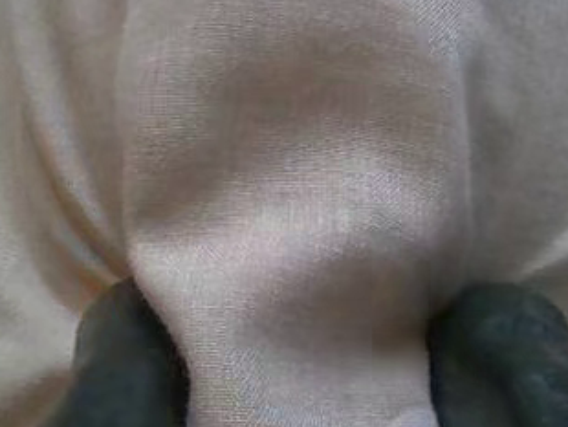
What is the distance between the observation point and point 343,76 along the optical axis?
0.08 m

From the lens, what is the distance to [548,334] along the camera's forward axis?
0.08 metres

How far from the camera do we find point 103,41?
0.10 m

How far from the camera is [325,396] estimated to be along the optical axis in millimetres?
74

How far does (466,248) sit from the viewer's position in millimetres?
87

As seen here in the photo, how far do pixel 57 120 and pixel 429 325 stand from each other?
5.8 cm

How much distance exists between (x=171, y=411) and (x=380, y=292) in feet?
0.08

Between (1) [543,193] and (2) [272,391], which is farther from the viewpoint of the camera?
(1) [543,193]

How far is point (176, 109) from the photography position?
0.247ft

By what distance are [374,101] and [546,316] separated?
31 mm

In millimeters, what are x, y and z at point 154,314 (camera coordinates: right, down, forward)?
(-14, 11, 79)

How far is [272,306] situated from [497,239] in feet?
0.11

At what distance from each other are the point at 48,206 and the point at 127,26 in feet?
0.12

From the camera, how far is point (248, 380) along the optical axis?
7.1 cm

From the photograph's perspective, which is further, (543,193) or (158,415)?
(543,193)

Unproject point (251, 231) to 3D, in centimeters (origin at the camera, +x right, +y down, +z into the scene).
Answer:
(-0.3, 0.2, 7.6)

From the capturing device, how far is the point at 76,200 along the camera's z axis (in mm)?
97

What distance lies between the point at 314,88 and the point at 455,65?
0.051ft

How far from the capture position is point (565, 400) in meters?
0.07

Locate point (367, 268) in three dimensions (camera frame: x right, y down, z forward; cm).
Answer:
(0.9, 0.6, 7.7)
